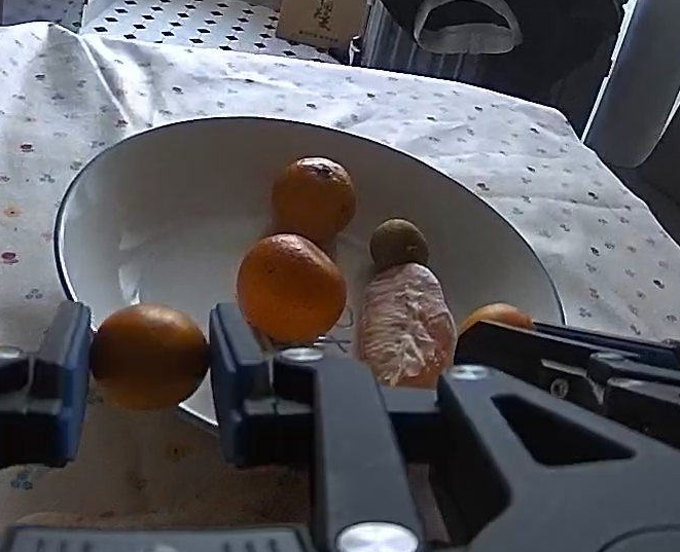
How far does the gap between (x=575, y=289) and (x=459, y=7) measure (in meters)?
0.911

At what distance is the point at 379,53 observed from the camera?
4.283ft

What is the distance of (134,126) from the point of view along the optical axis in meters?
0.399

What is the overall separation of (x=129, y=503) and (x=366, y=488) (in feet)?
0.578

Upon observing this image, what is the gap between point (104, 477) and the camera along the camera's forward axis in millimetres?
234

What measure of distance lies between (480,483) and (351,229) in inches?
11.19

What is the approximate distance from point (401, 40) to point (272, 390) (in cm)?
123.0

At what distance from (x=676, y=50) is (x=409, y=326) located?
115.1cm

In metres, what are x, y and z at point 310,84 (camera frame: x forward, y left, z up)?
(0.509, 0.019, 0.129)

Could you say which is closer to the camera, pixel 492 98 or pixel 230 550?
pixel 230 550

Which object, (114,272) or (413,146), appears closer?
(114,272)

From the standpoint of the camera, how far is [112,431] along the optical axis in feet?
0.814

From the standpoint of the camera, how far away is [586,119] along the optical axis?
1.380 metres

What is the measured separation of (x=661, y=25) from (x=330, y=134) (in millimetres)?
1085

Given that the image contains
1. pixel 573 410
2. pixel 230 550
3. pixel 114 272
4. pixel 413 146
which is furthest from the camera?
pixel 413 146

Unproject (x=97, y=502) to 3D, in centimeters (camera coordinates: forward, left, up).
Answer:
(22.6, 7.2, -7.3)

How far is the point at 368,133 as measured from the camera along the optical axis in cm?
47.5

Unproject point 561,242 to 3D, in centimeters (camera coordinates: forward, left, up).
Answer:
(42.8, -12.8, 1.5)

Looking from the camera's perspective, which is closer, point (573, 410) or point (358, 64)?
point (573, 410)

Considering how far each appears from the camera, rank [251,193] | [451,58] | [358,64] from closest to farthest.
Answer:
[251,193] < [451,58] < [358,64]

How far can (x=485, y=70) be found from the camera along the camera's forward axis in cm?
124.2

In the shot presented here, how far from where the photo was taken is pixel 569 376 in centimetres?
17.2

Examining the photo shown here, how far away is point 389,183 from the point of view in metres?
0.371
